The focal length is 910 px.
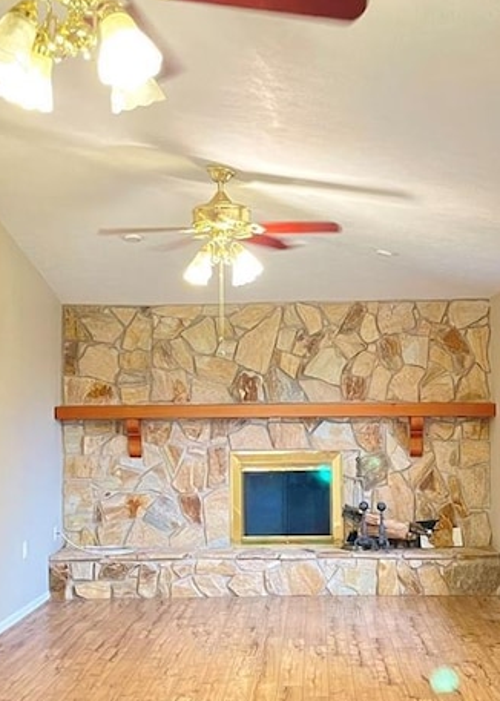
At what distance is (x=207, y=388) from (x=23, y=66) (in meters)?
5.76

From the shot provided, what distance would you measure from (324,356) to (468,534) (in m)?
1.90

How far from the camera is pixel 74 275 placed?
7075mm

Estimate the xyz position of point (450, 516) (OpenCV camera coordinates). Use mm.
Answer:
(1656, 1370, 7381)

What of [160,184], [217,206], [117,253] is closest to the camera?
[217,206]

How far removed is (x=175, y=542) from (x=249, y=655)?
2328 mm

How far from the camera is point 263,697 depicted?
177 inches

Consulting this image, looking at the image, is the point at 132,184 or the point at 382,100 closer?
the point at 382,100

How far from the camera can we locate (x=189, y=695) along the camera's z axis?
4.57 meters

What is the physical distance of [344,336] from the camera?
756 centimetres

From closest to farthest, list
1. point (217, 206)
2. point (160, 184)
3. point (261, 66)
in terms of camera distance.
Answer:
point (261, 66)
point (217, 206)
point (160, 184)

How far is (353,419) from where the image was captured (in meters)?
7.51

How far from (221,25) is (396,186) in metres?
1.71

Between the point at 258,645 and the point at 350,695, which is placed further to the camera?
the point at 258,645

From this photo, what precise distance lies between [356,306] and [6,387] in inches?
114

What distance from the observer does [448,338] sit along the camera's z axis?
7498mm

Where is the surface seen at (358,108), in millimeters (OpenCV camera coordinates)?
(416, -925, 3466)

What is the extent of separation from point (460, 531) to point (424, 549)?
0.44 m

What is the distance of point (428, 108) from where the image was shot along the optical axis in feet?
11.0

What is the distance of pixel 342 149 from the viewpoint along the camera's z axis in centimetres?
401

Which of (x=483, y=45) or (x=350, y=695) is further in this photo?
(x=350, y=695)

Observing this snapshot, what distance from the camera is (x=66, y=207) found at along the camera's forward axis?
5.81 meters

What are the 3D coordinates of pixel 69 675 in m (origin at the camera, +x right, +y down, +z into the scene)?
(-0.97, 1.76, 4.95)
